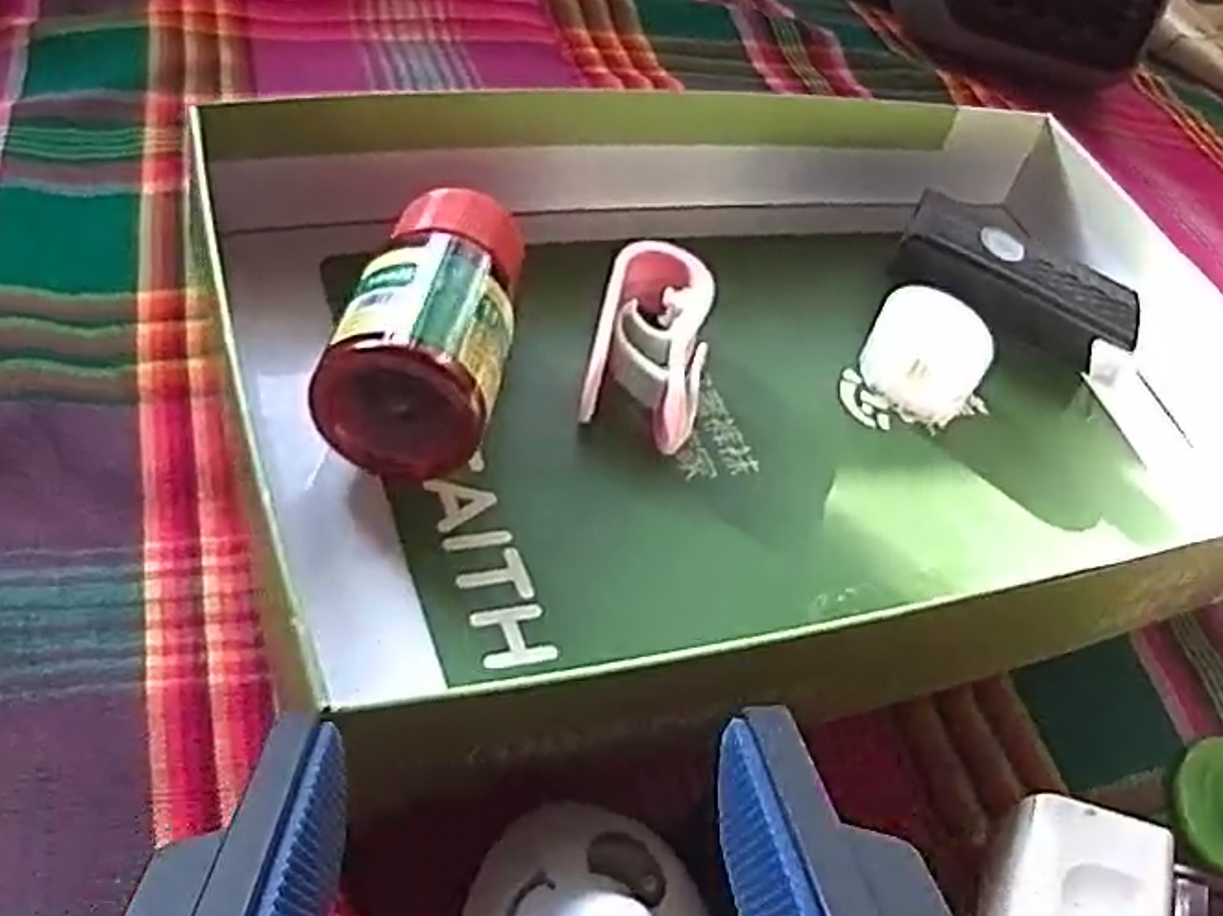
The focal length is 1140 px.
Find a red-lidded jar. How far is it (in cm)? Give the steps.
Pixel: (409, 378)
Edges: (346, 306), (506, 360)
Size in pixels = √((506 − 346)² + (360 − 306)²) = 169 px
Real size ≈ 2.9 cm
Distance = focal length × real size / size in pixels = 1140 × 2.9 / 169 = 19.6 cm
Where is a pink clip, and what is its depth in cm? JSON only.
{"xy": [655, 311], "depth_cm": 23.7}
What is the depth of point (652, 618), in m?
0.195
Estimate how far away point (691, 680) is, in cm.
15.5
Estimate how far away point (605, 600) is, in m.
0.196
